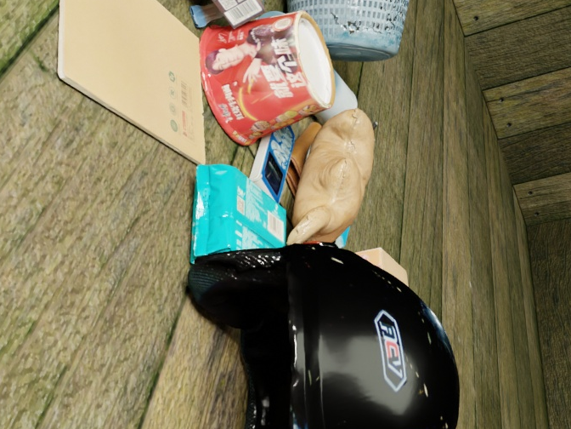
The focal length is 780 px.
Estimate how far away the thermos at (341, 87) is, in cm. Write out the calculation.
Edge pixels: (277, 10), (336, 115)
Real span across the view ≈ 15.8 cm
Span in pixels = √((336 - 277)² + (115 - 10)²) = 120 px
Distance from the camera = focal length × real span / span in pixels = 780 × 15.8 / 120 = 102.7 cm
